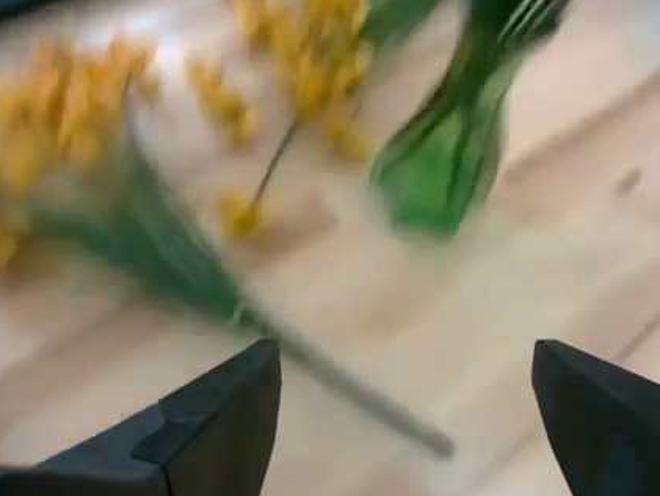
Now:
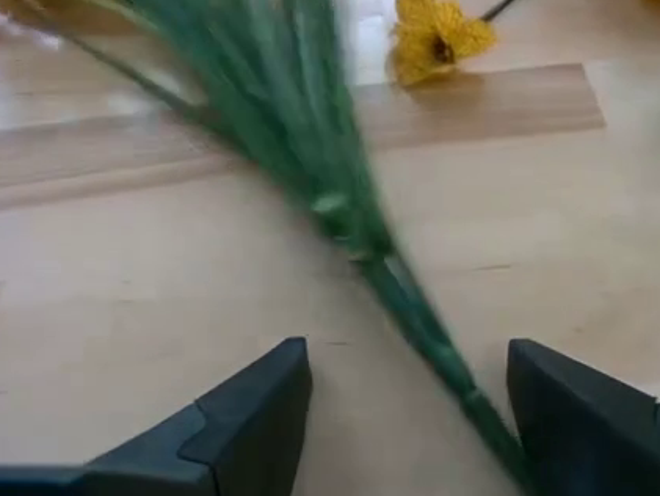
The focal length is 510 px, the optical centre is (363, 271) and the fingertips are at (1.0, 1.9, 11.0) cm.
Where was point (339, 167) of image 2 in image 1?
[231, 293]
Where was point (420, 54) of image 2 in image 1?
[238, 225]
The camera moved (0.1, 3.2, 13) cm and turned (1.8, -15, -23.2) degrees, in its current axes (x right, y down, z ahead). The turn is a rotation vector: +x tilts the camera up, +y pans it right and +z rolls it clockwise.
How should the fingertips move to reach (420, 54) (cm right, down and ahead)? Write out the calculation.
Match in image 1: (238, 225)
Lens distortion: small
With the camera's turn undone = (238, 225) rotated by (-1.8, 15, 23.2) degrees = (395, 224)
Parallax in y = 224 - 54 = 170 px
Pixels from centre = 224 - 271 = -47 px
Depth = (focal length * move down - pixels from centre * move ahead) / parallax = (510 * 3.2 - (-47) * 13) / 170 = (1632 - (-611)) / 170 = 2243 / 170 = 13.2 cm
Right of the camera = (x - centre x) * depth / focal length = (420 - 363) * 13.2 / 510 = 1.5 cm
Down from the camera = (y - centre y) * depth / focal length = (54 - 271) * 13.2 / 510 = -5.6 cm
From the fingertips = (right, down, depth) - fingertips = (1.5, -5.6, 13.2) - (1.0, 1.9, 11.0) = (0.5, -7.5, 2.2) cm
Between the fingers? no
